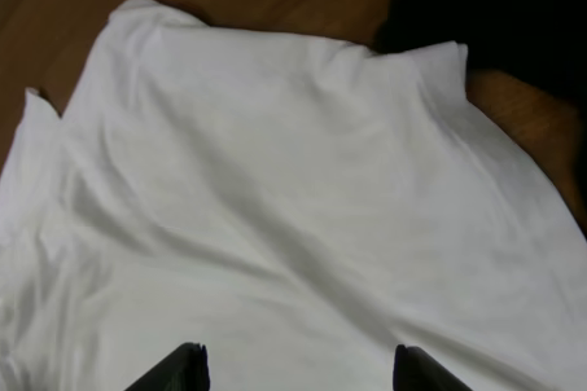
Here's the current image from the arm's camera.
(1) Which direction and how far sideways to align the fingertips with the white cloth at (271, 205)? Tell me briefly.
Solution: Estimate: 2.2 cm to the left.
(2) how far ahead along the gripper direction is the white cloth
Tell me briefly.
Solution: Around 20.4 cm to go.
